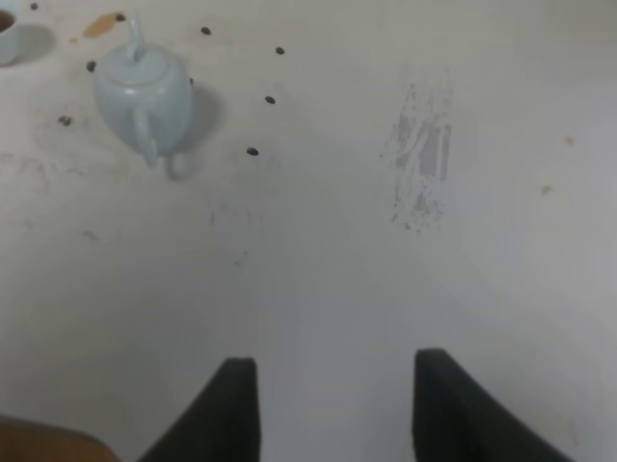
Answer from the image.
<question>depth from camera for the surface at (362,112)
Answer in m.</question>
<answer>Its depth is about 0.511 m.</answer>
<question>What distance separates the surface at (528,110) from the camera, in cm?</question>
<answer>It's about 52.3 cm away.</answer>
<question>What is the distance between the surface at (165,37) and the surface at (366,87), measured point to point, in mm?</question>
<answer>Estimated: 197 mm.</answer>
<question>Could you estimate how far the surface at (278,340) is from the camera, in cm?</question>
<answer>38.5 cm from the camera.</answer>
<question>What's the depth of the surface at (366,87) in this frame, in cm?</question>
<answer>Close to 52.9 cm.</answer>
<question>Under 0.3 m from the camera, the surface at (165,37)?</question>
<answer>nope</answer>
